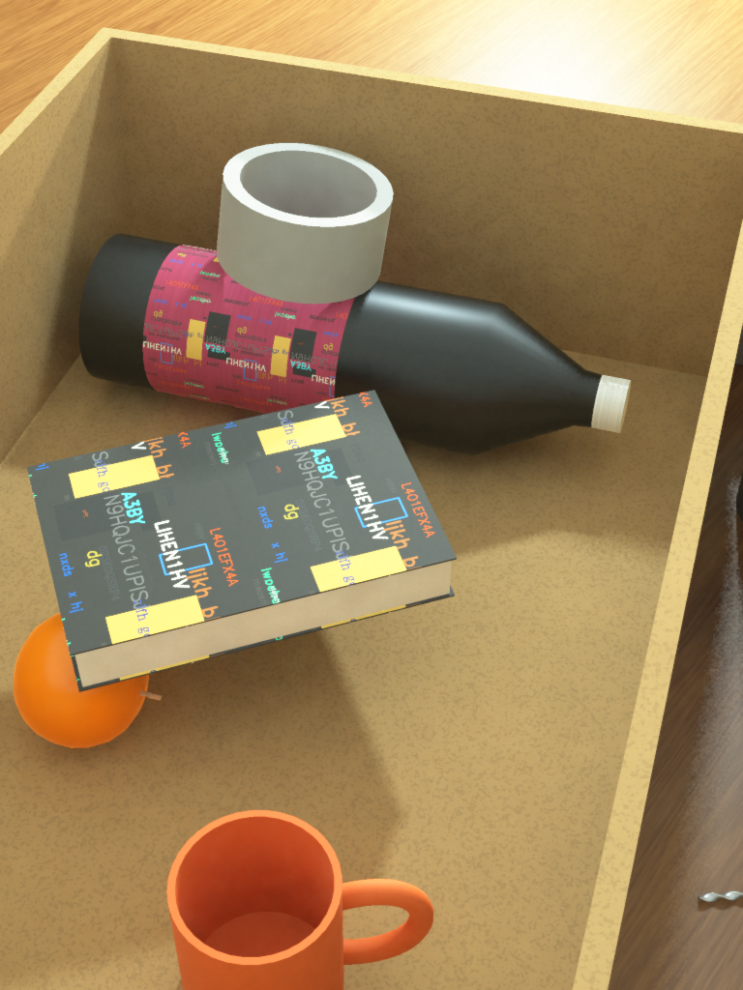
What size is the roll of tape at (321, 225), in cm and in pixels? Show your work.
True span ≈ 9.2 cm
Endpoints: (219, 211), (386, 235)
Apparent span = √((386 - 219)² + (235 - 211)²) = 169 px
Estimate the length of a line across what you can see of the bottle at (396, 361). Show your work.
True span ≈ 31.3 cm
Endpoints: (81, 298), (626, 407)
Apparent span = √((626 - 81)² + (407 - 298)²) = 556 px
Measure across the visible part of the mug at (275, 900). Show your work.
True span ≈ 10.2 cm
Endpoints: (167, 900), (429, 900)
Apparent span = 429 - 167 = 262 px
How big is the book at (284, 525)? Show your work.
True span ≈ 17.5 cm
Endpoints: (52, 579), (424, 493)
Apparent span = √((424 - 52)² + (579 - 493)²) = 382 px
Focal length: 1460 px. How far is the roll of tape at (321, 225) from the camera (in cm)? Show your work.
Distance from the camera = focal length × true span / apparent span = 1460 × 9.2 / 169 = 79.5 cm
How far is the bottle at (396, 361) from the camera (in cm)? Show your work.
Distance from the camera = focal length × true span / apparent span = 1460 × 31.3 / 556 = 82.2 cm
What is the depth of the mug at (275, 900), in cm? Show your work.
Distance from the camera = focal length × true span / apparent span = 1460 × 10.2 / 262 = 56.8 cm
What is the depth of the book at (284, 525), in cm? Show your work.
Distance from the camera = focal length × true span / apparent span = 1460 × 17.5 / 382 = 66.9 cm
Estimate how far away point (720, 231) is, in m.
0.831
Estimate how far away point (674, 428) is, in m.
0.866
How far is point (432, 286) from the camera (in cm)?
91.7
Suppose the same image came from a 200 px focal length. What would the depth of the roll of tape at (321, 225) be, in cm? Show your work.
Distance from the camera = focal length × true span / apparent span = 200 × 9.2 / 169 = 10.9 cm
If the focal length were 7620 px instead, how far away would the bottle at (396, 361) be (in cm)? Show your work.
Distance from the camera = focal length × true span / apparent span = 7620 × 31.3 / 556 = 429.0 cm
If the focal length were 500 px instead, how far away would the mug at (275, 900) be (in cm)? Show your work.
Distance from the camera = focal length × true span / apparent span = 500 × 10.2 / 262 = 19.5 cm
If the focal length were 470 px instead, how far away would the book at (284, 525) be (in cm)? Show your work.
Distance from the camera = focal length × true span / apparent span = 470 × 17.5 / 382 = 21.5 cm
